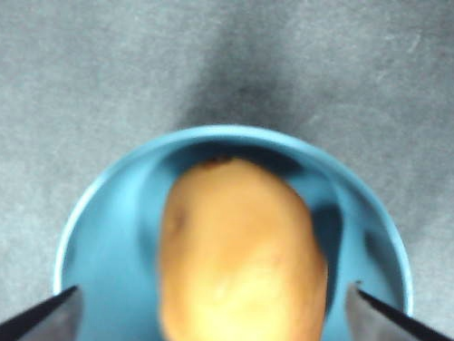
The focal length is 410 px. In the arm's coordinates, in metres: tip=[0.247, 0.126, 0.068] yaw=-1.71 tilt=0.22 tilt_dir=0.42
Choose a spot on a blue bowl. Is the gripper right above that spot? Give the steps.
Blue bowl: pixel (107, 251)
Where the gripper would land: (219, 295)
Offset right in the picture ≈ -0.047 m
Offset up in the picture ≈ 0.006 m
Picture right, in the arm's axes = (cos(yaw), sin(yaw)) = (cos(-1.71), sin(-1.71)) = (-0.139, -0.990)
Picture up, in the arm's axes = (-sin(yaw), cos(yaw)) = (0.990, -0.139)
Move = offset right × picture right + offset up × picture up = -0.047 × (-0.139, -0.990) + 0.006 × (0.990, -0.139) = (0.012, 0.046) m
Target = tip + move = (0.247, 0.126) + (0.012, 0.046) = (0.259, 0.172) m
Distance to move = √(0.012² + 0.046²) = 0.048 m
Lined up (within 0.02 m)? 0.048 ≥ 0.02, so no
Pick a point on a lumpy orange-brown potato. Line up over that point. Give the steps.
Lumpy orange-brown potato: pixel (244, 267)
Where the gripper would land: (219, 295)
Offset right in the picture ≈ 0.008 m
Offset up in the picture ≈ 0.010 m
Picture right, in the arm's axes = (cos(yaw), sin(yaw)) = (cos(-1.71), sin(-1.71)) = (-0.139, -0.990)
Picture up, in the arm's axes = (-sin(yaw), cos(yaw)) = (0.990, -0.139)
Move = offset right × picture right + offset up × picture up = 0.008 × (-0.139, -0.990) + 0.010 × (0.990, -0.139) = (0.009, -0.009) m
Target = tip + move = (0.247, 0.126) + (0.009, -0.009) = (0.256, 0.117) m
Distance to move = √(0.009² + (-0.009)²) = 0.013 m
Lined up already (within 0.02 m)? 0.013 < 0.02, so yes
